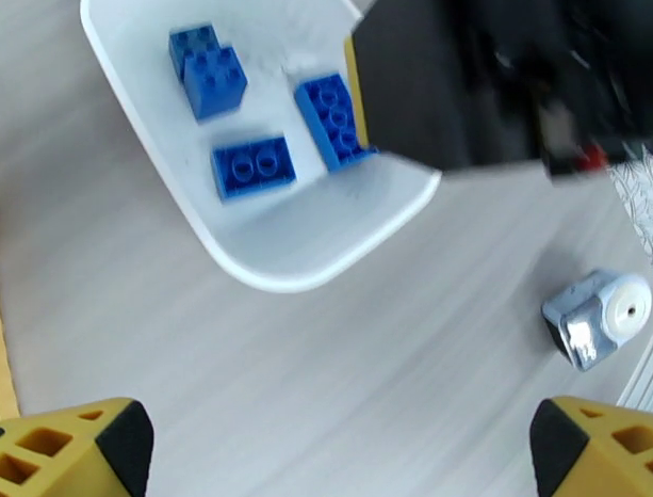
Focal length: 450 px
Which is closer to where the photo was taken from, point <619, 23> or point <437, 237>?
From the camera's viewpoint, the closer of point <619, 23> and point <437, 237> is point <619, 23>.
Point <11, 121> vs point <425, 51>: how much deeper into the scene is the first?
Relative to the camera, point <11, 121> is deeper than point <425, 51> by 13.7 cm.
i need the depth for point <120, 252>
The estimated depth of point <120, 252> from the camera is 25.7 cm.
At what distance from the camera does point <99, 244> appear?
The distance between the camera and point <99, 244> comes out to 25.2 cm.
